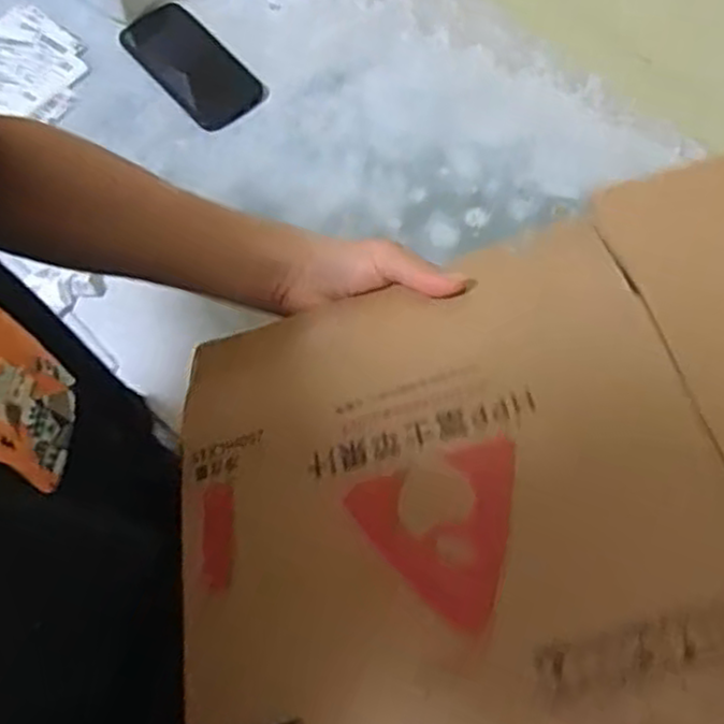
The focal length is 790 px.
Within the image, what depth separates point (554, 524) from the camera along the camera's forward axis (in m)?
0.37

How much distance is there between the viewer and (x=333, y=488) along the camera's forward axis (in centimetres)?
41.5

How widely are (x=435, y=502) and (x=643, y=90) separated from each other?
2.351 ft

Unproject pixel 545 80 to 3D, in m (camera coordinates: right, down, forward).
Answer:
(0.207, -0.319, 0.862)

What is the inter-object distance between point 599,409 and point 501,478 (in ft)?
0.19

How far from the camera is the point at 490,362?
41.9 centimetres

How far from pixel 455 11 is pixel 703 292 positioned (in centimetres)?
61.1

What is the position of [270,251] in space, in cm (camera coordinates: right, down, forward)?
(-5.9, -7.1, 50.5)

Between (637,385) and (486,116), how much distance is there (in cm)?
53.6

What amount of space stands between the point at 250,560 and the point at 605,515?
0.579ft

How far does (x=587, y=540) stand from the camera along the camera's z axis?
363mm

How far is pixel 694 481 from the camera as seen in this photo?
35.3 cm

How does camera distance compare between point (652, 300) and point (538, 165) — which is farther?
point (538, 165)

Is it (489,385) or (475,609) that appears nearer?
(475,609)

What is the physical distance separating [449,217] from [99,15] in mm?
455

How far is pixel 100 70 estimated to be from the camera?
2.802 ft

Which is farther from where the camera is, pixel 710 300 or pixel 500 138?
pixel 500 138

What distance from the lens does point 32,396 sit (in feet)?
1.09

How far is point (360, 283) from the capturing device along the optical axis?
1.614ft

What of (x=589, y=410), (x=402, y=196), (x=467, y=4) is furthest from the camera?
(x=467, y=4)

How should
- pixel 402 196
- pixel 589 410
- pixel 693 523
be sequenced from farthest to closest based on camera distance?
1. pixel 402 196
2. pixel 589 410
3. pixel 693 523

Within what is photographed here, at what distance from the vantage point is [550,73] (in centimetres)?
86.4

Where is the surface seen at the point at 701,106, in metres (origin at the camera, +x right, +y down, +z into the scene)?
(0.396, -0.296, 0.880)
